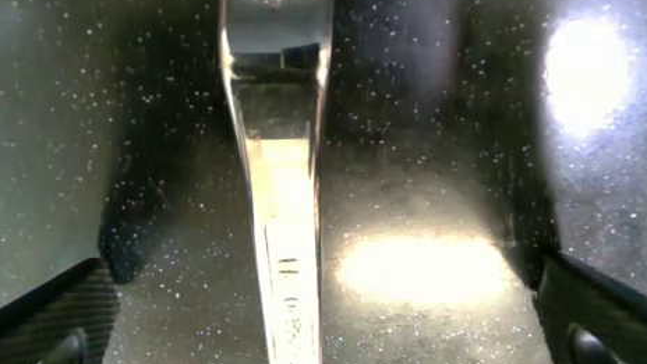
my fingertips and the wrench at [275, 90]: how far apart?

The fingertips are 5cm from the wrench at [275, 90].

